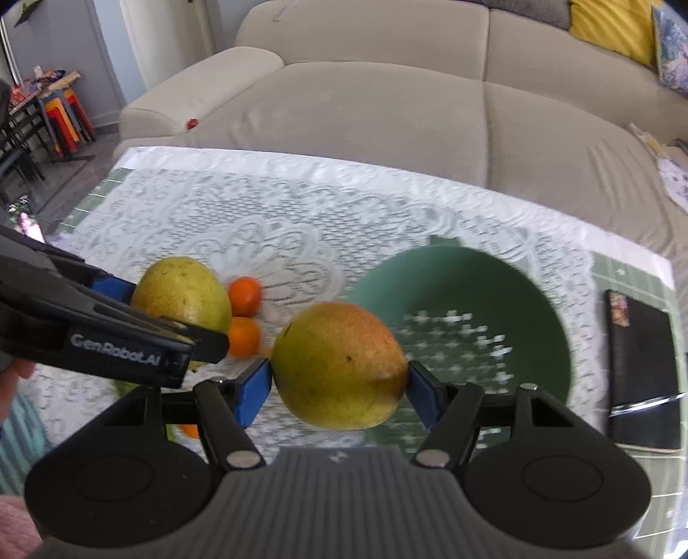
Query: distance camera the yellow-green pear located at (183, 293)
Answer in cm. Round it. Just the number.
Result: 16
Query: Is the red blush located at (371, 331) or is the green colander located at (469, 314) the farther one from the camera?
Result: green colander
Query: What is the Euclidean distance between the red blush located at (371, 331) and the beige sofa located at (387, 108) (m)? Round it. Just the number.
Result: 0.66
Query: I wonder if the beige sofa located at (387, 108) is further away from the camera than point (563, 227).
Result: yes
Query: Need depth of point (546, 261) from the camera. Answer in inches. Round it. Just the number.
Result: 14
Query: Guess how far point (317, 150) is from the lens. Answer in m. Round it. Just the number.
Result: 0.55
